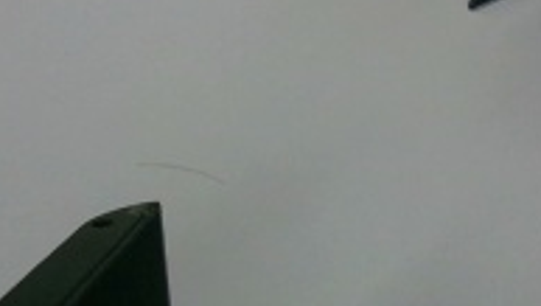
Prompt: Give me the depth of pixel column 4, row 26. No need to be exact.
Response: About 27 centimetres.

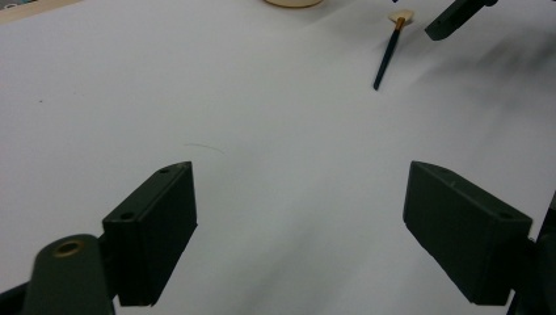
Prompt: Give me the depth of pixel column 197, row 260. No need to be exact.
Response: About 16 centimetres.

